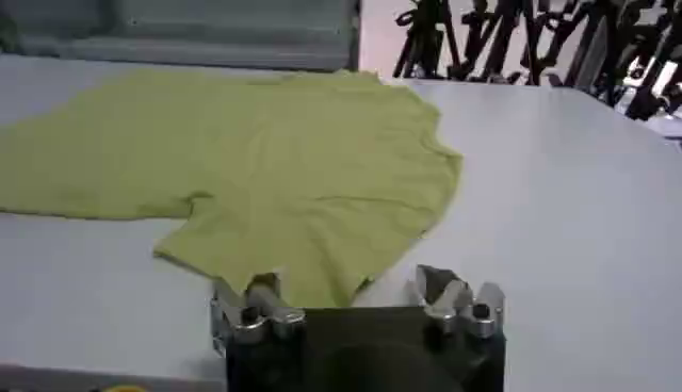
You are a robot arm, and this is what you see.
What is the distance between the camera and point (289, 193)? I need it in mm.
316 millimetres
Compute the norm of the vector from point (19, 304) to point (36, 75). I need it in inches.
22.5 inches
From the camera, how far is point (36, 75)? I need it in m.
0.585 metres
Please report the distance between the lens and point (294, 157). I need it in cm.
37.4 centimetres
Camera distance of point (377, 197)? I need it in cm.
31.5 centimetres
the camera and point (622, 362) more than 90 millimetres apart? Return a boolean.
true
